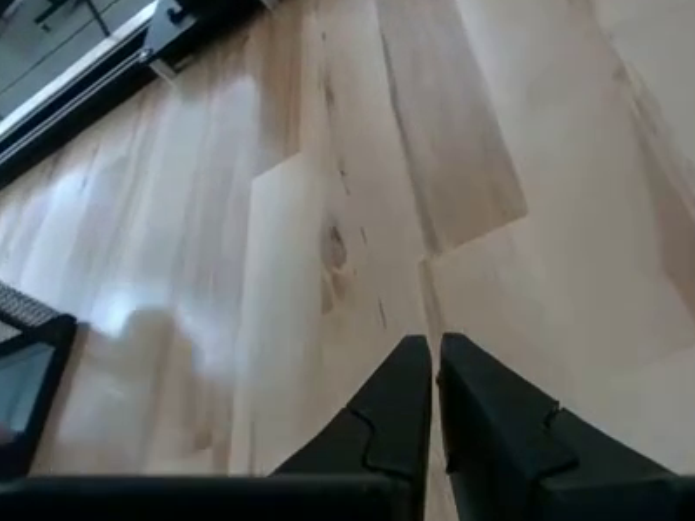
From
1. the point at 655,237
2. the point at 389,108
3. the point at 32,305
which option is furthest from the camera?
the point at 32,305

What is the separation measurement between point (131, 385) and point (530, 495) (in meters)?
0.260

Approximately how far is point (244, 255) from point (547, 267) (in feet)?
0.511

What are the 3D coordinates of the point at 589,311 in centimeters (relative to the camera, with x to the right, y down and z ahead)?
(7.2, 1.5, 16.3)

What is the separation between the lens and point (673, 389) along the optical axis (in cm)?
13.9

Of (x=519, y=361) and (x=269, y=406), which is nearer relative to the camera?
(x=519, y=361)

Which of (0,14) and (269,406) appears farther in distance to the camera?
(0,14)

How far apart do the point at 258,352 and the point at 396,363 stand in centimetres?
16.0

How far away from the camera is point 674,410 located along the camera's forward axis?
0.136 meters

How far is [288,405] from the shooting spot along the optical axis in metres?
0.216

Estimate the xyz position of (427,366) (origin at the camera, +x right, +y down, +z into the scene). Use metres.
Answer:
(0.013, 0.017, 0.089)

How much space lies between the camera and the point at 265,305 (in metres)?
0.254

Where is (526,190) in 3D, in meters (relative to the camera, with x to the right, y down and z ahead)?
(0.065, -0.025, 0.200)

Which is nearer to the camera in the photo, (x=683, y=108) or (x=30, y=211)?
(x=683, y=108)

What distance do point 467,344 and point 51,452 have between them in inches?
10.70

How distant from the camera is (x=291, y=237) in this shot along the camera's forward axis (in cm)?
26.8

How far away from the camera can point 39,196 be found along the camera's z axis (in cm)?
51.4

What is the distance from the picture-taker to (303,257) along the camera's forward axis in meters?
0.256

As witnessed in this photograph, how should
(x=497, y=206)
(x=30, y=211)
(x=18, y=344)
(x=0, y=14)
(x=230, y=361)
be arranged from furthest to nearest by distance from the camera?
(x=0, y=14) > (x=30, y=211) > (x=18, y=344) > (x=230, y=361) > (x=497, y=206)

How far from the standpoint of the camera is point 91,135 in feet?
1.711

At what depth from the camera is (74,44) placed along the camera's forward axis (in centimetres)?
396.7

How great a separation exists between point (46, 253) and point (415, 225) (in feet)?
1.085

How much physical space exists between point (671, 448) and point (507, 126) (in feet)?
0.444
